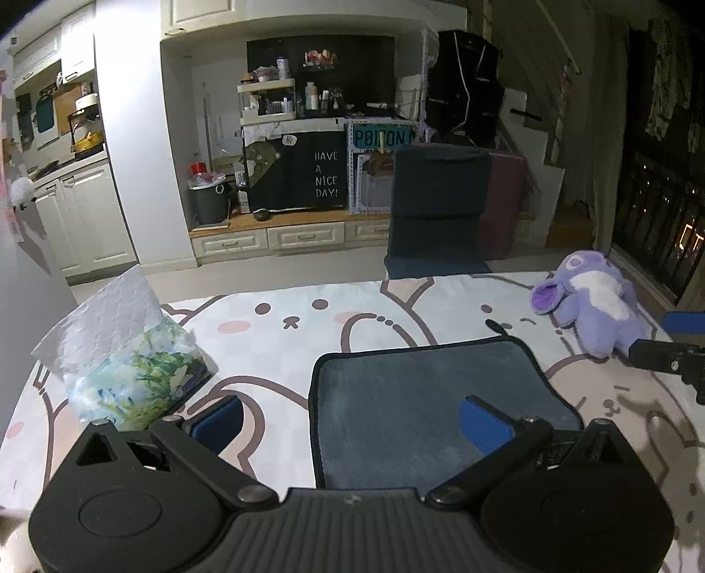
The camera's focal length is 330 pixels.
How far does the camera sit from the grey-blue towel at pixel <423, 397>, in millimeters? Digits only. 362
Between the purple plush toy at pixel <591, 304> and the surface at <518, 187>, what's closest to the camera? purple plush toy at pixel <591, 304>
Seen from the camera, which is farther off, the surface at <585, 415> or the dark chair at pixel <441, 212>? dark chair at pixel <441, 212>
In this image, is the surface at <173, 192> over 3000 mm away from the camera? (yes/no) no
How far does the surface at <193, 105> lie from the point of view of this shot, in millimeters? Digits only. 1668
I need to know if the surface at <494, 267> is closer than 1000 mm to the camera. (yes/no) no
